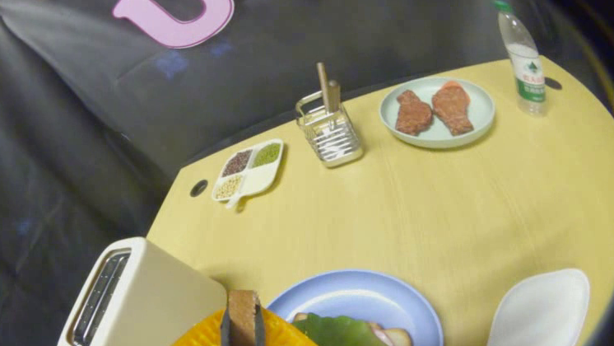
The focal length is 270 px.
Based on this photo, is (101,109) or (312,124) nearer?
(312,124)

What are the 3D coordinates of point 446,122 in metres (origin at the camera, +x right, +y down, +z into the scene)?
(0.226, -0.098, 0.385)

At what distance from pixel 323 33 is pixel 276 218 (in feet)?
1.652

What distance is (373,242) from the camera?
1.024 feet

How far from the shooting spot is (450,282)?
23.3cm

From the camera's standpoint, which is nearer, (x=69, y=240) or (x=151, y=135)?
(x=69, y=240)

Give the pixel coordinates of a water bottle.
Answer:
[523, 62]

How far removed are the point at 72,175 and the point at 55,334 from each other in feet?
1.761

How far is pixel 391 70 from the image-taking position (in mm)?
614

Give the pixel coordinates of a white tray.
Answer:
(534, 329)

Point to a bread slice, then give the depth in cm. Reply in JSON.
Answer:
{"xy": [398, 341], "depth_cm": 18.3}

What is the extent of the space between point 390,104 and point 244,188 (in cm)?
33.0

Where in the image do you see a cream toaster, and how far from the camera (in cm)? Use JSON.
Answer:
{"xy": [137, 309], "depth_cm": 17.8}

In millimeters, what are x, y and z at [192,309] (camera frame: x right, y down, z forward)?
(-120, 171, 240)

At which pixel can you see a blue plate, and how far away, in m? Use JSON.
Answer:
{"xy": [371, 298], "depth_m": 0.243}

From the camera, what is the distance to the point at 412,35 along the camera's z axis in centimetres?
51.9

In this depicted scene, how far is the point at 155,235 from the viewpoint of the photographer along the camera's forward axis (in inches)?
20.35

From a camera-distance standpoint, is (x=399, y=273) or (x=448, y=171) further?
(x=448, y=171)

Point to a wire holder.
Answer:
[330,128]

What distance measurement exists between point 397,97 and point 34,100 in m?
0.983

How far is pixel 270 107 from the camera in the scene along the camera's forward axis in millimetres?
723

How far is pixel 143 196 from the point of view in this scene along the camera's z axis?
76.0 centimetres

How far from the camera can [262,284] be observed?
0.318 m
